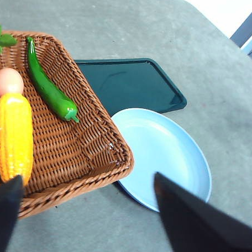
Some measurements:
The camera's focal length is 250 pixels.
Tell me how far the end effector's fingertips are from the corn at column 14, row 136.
I estimate 8 inches.
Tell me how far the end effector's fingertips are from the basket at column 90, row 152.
I estimate 10 inches.
